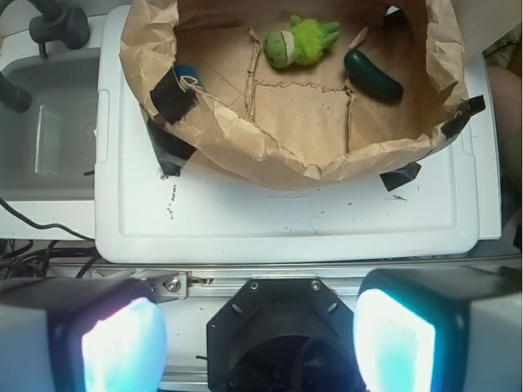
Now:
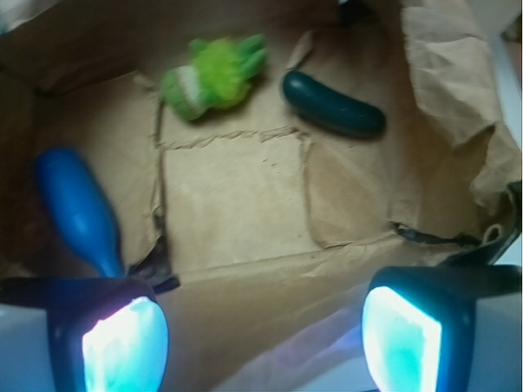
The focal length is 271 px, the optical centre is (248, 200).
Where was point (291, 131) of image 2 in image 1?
[343, 88]
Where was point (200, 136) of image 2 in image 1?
[282, 80]
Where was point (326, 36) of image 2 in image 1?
[374, 33]
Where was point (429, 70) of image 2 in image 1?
[434, 54]
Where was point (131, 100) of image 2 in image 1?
[238, 46]
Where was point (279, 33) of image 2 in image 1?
[344, 24]
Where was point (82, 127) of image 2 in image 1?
[197, 58]
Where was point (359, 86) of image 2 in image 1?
[390, 68]
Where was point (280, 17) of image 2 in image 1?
[347, 14]
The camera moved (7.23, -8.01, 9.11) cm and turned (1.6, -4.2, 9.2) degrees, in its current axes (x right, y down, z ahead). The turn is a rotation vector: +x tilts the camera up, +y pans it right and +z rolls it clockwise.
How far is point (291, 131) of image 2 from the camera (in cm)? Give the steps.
In image 1: (343, 88)
Lens distortion: small
Corrected for the turn = (343, 88) rotated by (-1.6, 4.2, -9.2) degrees = (345, 78)
Shift in x = 345 − 291 = 54 px
Pixels from centre = 345 − 248 = 97 px
Depth = (focal length × move right − pixels from centre × move ahead) / shift = (271 × 7.23 − 97 × 9.11) / 54 = (1959.33 − 883.67) / 54 = 1075.66 / 54 = 19.9 cm
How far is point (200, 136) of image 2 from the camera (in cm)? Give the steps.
In image 1: (282, 80)
Lens distortion: small
Corrected for the turn = (282, 80) rotated by (-1.6, 4.2, -9.2) degrees = (283, 82)
Shift in x = 283 − 200 = 83 px
Pixels from centre = 283 − 248 = 35 px
Depth = (focal length × move right − pixels from centre × move ahead) / shift = (271 × 7.23 − 35 × 9.11) / 83 = (1959.33 − 318.85) / 83 = 1640.48 / 83 = 19.8 cm
